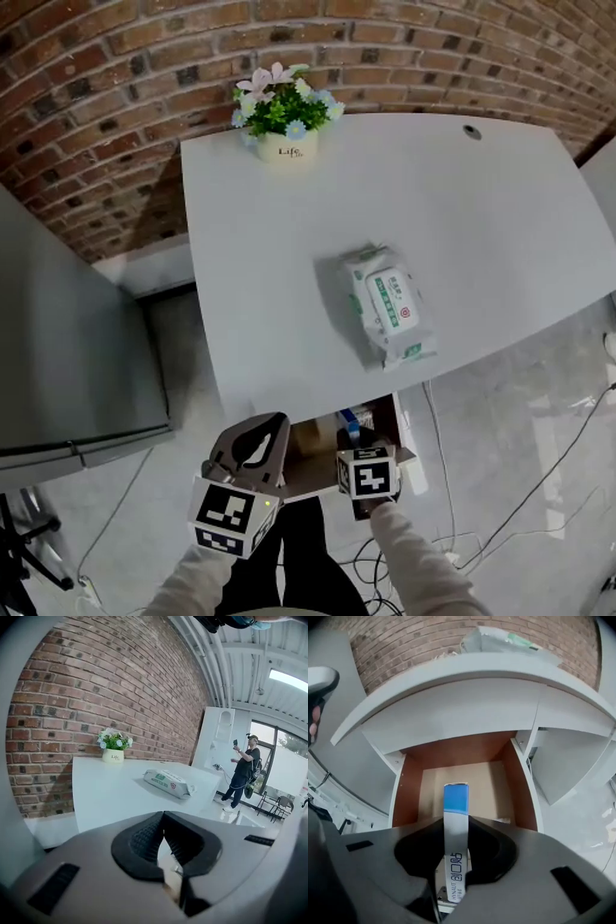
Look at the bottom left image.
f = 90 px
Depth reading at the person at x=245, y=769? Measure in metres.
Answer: 1.21 metres
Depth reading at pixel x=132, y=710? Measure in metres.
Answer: 0.58 metres
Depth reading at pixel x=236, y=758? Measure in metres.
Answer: 1.90 metres
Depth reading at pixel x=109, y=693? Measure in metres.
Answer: 0.43 metres
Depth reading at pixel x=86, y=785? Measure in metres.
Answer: 0.22 metres
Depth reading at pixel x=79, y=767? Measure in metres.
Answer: 0.32 metres
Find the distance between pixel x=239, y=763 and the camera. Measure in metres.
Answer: 1.31 metres
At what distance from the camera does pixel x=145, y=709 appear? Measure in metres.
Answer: 0.65 metres
